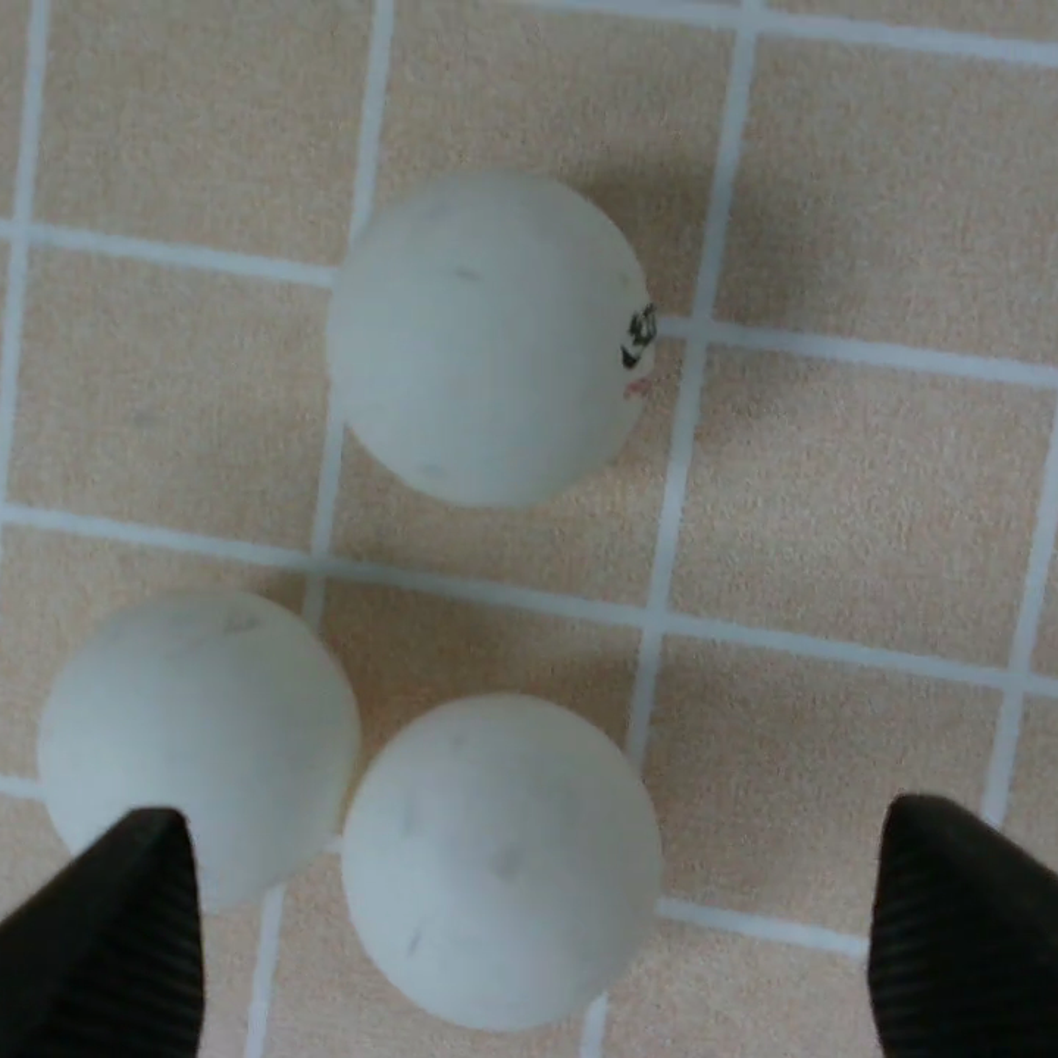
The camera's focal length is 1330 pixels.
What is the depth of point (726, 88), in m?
0.173
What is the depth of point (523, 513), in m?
0.183
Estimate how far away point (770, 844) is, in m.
0.183
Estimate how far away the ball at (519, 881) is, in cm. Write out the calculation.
Physical size ≈ 3.8 cm
Edges: (391, 743), (612, 982)
Size in the image = √((612 - 391)² + (982 - 743)²) = 326 px
Distance = focal length × physical size / size in the image = 1330 × 3.8 / 326 = 15.5 cm
